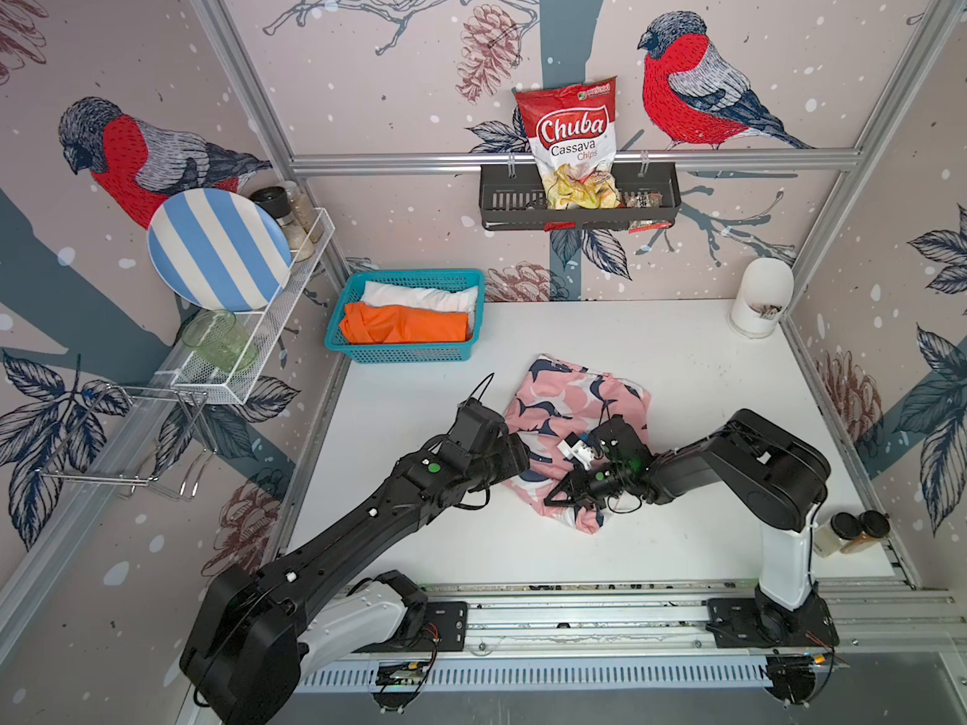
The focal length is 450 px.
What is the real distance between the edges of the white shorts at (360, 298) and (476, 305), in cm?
30.2
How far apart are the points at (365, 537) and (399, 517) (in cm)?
4.5
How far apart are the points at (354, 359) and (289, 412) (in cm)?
18.5
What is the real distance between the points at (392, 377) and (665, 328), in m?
0.701
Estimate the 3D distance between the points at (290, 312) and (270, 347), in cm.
8.2
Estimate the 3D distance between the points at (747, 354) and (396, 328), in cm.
87.2
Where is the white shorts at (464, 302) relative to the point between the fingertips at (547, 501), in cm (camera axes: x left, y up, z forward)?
21.1, 41.1, 26.4
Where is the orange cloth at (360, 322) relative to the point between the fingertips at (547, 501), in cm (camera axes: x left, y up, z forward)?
45.0, 35.7, 20.7
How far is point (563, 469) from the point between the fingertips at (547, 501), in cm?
7.6
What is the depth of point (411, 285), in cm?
119.7
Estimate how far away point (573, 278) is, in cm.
123.8
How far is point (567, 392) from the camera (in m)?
1.056
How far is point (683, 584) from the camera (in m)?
0.816
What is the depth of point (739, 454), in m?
0.544
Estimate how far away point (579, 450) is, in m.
0.893
